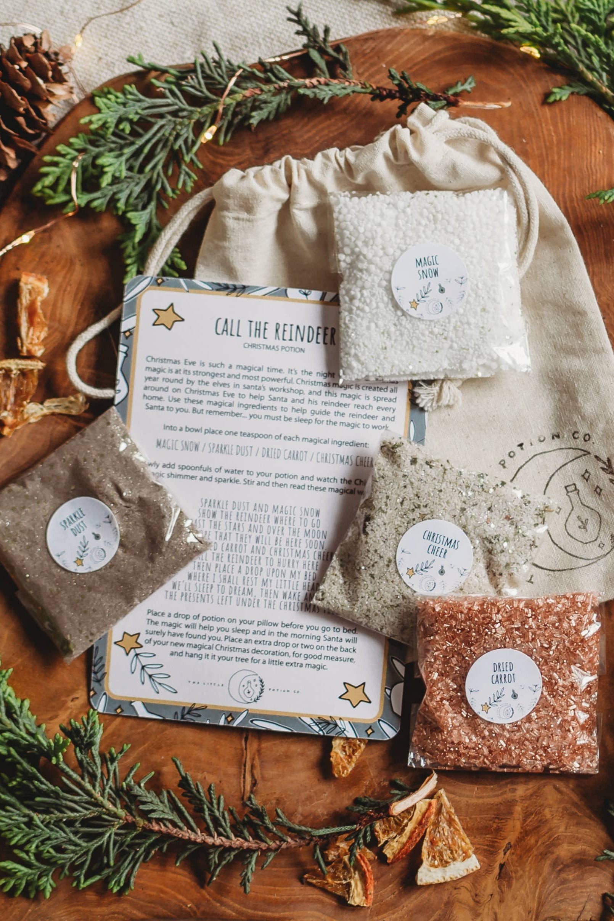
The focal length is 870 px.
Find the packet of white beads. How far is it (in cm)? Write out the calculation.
Position in the image: (428, 284)
Endpoints: (372, 194), (483, 375)
Size in the image = √((483 - 372)² + (375 - 194)²) = 212 px
Real size ≈ 6.8 cm
Depth = focal length · real size / size in the image = 870 · 6.8 / 212 = 27.9 cm
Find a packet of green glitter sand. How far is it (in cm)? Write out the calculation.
Position in the image: (429, 539)
Endpoints: (316, 593), (541, 497)
Size in the image = √((541 - 316)² + (593 - 497)²) = 245 px
Real size ≈ 7.9 cm
Depth = focal length · real size / size in the image = 870 · 7.9 / 245 = 28.1 cm
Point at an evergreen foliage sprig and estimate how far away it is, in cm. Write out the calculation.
Position in the image: (182, 120)
Endpoints: (38, 193), (469, 79)
Size in the image = √((469 - 38)² + (193 - 79)²) = 446 px
Real size ≈ 15.0 cm
Depth = focal length · real size / size in the image = 870 · 15.0 / 446 = 29.3 cm
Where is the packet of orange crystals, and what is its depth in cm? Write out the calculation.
Position in the image: (508, 683)
Endpoints: (420, 705), (598, 667)
Size in the image = √((598 - 420)² + (705 - 667)²) = 182 px
Real size ≈ 5.8 cm
Depth = focal length · real size / size in the image = 870 · 5.8 / 182 = 27.7 cm
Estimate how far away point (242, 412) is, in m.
0.293
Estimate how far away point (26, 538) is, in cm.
28.6
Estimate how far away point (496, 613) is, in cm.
27.6
